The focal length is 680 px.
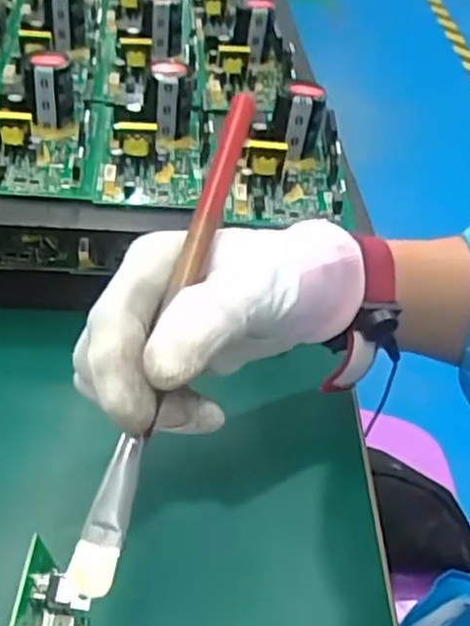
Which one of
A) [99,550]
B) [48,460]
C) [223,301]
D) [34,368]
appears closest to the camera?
[99,550]

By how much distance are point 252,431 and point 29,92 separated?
242 mm

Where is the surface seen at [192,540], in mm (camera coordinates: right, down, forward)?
(-20, 106, 309)

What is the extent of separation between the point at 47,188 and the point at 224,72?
181 mm

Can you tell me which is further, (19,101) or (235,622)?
(19,101)

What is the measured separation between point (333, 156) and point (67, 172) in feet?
0.507

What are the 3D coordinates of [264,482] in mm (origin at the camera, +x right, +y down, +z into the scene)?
(14, 86, 344)

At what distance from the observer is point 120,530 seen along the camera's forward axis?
0.711 feet

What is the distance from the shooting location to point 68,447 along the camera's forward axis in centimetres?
33.6

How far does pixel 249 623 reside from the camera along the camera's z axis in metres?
0.286

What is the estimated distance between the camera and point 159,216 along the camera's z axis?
38.4cm

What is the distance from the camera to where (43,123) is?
41.4 cm

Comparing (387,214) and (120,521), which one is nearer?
(120,521)

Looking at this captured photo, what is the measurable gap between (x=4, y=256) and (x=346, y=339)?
22.2cm

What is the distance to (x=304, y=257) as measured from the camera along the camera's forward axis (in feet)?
0.935

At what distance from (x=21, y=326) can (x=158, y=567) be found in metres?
0.175

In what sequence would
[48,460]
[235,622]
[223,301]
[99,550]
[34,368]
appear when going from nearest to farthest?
1. [99,550]
2. [223,301]
3. [235,622]
4. [48,460]
5. [34,368]

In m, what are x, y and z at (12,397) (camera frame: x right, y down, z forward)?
(-0.122, 0.047, 0.360)

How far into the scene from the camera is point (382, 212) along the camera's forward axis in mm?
2384

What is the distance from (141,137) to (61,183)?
56 millimetres

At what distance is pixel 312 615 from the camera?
291mm

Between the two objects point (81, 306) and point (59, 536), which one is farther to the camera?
point (81, 306)

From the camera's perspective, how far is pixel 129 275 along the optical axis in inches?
9.69
